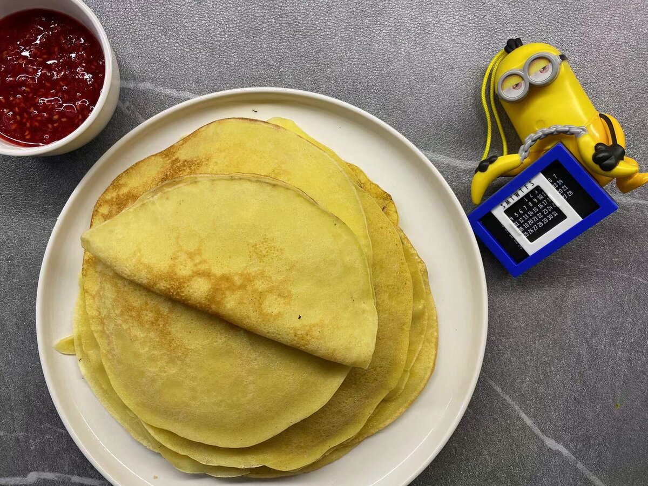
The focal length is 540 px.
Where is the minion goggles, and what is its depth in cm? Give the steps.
Pixel: (528, 76)
Opposite edges: (498, 95), (564, 55)
Span in the image = sqrt((564 - 498)^2 + (95 - 55)^2) = 77 px
Physical span ≈ 4.9 cm
Depth = focal length * physical span / span in the image = 540 * 4.9 / 77 = 34.4 cm
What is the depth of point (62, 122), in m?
0.31
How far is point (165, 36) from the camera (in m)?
0.37
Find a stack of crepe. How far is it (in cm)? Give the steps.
Pixel: (252, 302)
Opposite edges: (96, 204), (410, 404)
Span in the image = sqrt((410 - 96)^2 + (404 - 204)^2) = 372 px
Physical span ≈ 20.4 cm
Depth = focal length * physical span / span in the image = 540 * 20.4 / 372 = 29.6 cm
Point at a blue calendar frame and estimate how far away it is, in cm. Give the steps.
Pixel: (561, 237)
Opposite edges: (485, 244), (593, 179)
Span in the image = sqrt((593 - 485)^2 + (244 - 179)^2) = 126 px
Physical span ≈ 7.9 cm
Depth = focal length * physical span / span in the image = 540 * 7.9 / 126 = 33.9 cm
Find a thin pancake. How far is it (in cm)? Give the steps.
Pixel: (249, 260)
Opposite edges: (94, 226), (373, 306)
Span in the image = sqrt((373 - 94)^2 + (306 - 226)^2) = 290 px
Physical span ≈ 15.2 cm
Depth = focal length * physical span / span in the image = 540 * 15.2 / 290 = 28.3 cm
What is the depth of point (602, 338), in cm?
37.5
